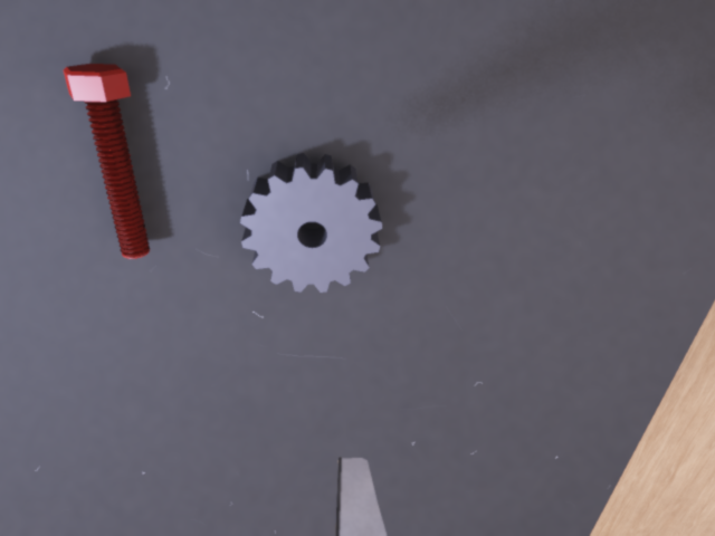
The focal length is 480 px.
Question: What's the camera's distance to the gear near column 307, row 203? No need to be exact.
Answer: Approximately 20 cm

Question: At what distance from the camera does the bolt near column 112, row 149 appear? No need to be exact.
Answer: Approximately 19 cm

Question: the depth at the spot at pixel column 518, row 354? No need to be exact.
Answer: Approximately 28 cm

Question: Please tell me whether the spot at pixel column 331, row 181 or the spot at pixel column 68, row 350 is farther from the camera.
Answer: The spot at pixel column 68, row 350

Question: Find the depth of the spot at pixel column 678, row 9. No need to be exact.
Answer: Approximately 19 cm

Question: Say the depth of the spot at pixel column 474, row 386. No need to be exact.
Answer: Approximately 29 cm

